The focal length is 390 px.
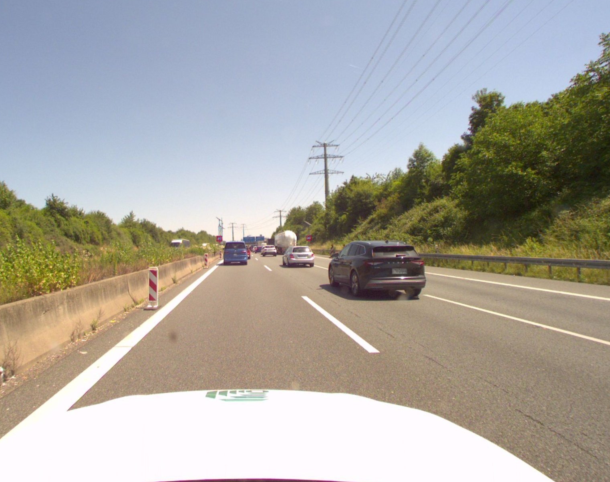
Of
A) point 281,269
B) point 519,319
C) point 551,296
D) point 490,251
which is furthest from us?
point 490,251

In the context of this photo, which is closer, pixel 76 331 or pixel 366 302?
pixel 76 331

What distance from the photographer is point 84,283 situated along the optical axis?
7.04 meters

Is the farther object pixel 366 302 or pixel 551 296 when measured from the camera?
pixel 551 296

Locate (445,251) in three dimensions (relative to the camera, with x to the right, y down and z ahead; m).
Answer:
(8.53, 0.67, 26.88)

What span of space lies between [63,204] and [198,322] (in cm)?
6189

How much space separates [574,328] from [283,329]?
16.0 ft

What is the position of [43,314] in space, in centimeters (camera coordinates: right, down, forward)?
(-386, 107, 508)

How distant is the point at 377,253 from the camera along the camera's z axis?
35.9 feet

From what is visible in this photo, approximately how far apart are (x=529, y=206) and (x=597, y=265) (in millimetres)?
14401

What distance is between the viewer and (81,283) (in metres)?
6.92

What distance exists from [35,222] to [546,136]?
55069 mm

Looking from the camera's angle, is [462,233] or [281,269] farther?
[462,233]

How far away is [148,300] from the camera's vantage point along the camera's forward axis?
30.0 feet

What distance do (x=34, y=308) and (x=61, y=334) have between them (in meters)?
0.69

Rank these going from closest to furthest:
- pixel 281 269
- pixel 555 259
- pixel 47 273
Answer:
pixel 47 273 < pixel 555 259 < pixel 281 269

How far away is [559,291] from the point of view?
12867 mm

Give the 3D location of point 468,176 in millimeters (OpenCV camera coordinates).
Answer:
(10945, -4421, 29957)

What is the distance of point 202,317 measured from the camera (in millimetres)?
7981

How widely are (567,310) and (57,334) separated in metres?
10.0

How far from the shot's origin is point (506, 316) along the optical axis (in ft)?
28.3

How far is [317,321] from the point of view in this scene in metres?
7.71

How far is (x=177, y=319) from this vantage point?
25.3ft
